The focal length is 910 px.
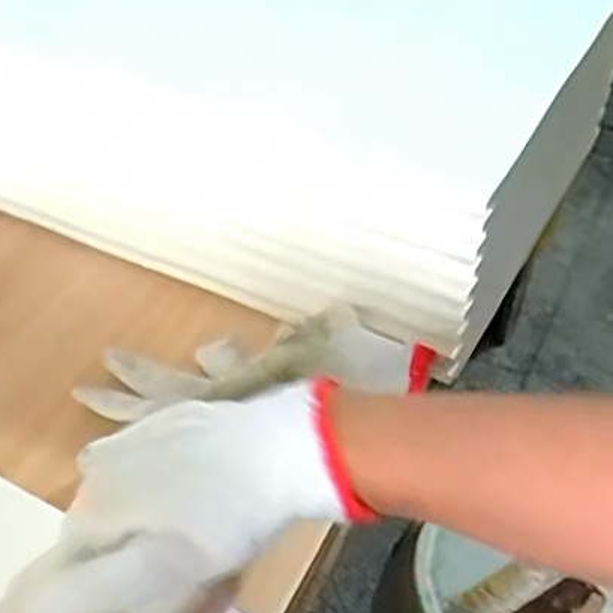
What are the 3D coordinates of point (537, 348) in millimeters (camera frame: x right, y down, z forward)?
(413, 77, 1655)

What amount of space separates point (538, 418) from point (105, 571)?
0.555ft

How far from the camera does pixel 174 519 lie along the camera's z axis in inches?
12.89

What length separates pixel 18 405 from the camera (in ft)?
1.719

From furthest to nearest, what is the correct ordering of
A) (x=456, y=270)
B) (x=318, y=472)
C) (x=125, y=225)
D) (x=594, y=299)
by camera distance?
(x=594, y=299) → (x=125, y=225) → (x=456, y=270) → (x=318, y=472)

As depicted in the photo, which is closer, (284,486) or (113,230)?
(284,486)

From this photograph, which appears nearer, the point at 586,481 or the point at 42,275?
the point at 586,481

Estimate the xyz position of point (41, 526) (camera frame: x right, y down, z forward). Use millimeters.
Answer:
(-136, 113, 451)

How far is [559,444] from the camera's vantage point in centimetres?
33.4

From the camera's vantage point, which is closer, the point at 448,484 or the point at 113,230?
the point at 448,484

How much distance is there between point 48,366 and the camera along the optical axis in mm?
550

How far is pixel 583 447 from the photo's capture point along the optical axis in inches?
13.11

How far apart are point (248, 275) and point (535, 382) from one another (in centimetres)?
116.0

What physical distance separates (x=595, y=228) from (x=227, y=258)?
1476 millimetres

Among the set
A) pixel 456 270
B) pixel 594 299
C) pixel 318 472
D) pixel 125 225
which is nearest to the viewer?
pixel 318 472

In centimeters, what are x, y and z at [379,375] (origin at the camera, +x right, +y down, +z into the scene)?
(4.0, 3.8, 50.0)

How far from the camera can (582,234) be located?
6.166 feet

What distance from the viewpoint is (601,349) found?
1.668m

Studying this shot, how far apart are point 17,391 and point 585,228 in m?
1.550

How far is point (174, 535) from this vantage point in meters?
0.324

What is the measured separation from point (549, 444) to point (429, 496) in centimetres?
4.7

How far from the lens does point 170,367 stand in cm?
52.8
